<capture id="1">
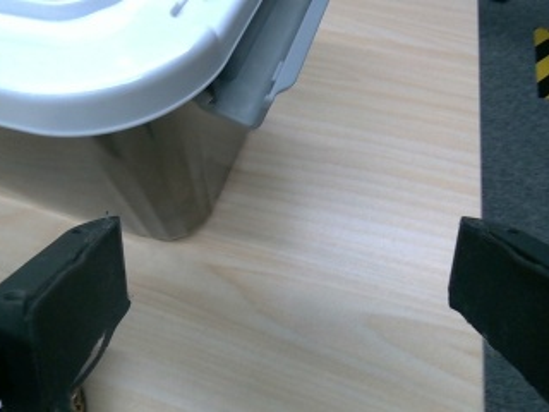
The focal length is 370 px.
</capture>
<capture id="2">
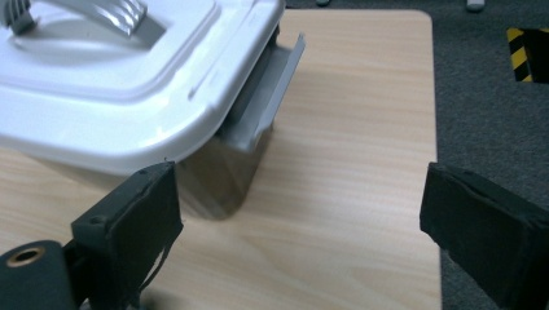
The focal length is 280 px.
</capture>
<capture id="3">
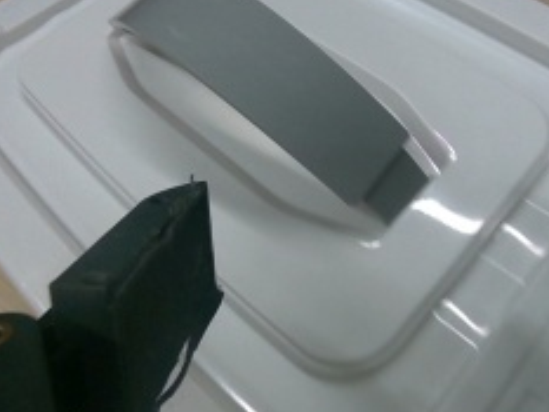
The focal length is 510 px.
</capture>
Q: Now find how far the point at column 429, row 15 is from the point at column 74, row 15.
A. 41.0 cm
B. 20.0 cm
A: B
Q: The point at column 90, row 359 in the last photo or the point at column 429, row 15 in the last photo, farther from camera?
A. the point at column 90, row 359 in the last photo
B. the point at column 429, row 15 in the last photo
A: B
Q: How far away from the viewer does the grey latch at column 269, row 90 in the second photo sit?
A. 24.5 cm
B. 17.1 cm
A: B
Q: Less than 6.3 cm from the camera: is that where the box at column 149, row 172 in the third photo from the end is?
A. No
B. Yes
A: A
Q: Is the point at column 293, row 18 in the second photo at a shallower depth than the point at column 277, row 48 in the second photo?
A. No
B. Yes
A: A
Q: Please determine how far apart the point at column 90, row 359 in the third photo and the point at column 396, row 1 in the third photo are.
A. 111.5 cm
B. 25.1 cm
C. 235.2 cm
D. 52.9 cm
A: B
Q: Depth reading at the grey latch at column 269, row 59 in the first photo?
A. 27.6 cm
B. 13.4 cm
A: B
